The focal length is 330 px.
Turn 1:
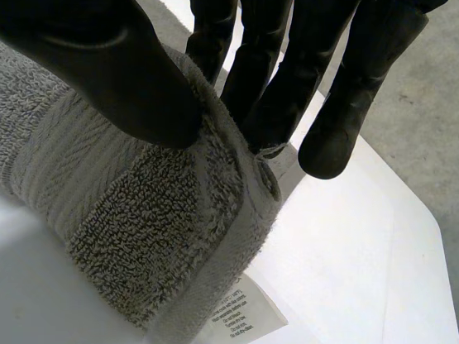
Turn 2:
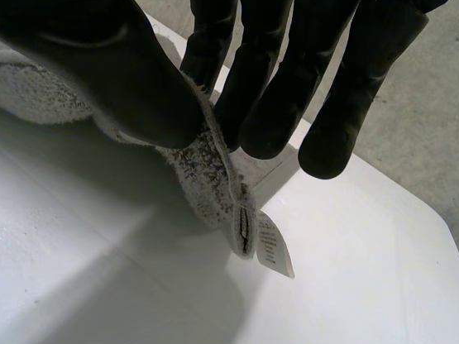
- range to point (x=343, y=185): 48 centimetres
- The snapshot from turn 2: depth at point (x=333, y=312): 26 centimetres
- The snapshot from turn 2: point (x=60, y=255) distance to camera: 18 centimetres
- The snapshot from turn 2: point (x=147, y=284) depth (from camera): 19 centimetres
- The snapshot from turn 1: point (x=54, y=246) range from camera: 16 centimetres
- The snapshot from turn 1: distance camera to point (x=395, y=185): 62 centimetres
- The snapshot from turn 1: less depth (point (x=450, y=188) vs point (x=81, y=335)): point (x=81, y=335)
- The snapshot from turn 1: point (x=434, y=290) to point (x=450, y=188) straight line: 29 centimetres
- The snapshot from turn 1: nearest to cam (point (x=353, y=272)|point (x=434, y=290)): point (x=353, y=272)
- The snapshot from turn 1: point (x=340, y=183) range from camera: 44 centimetres
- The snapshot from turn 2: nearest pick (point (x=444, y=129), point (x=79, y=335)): point (x=79, y=335)
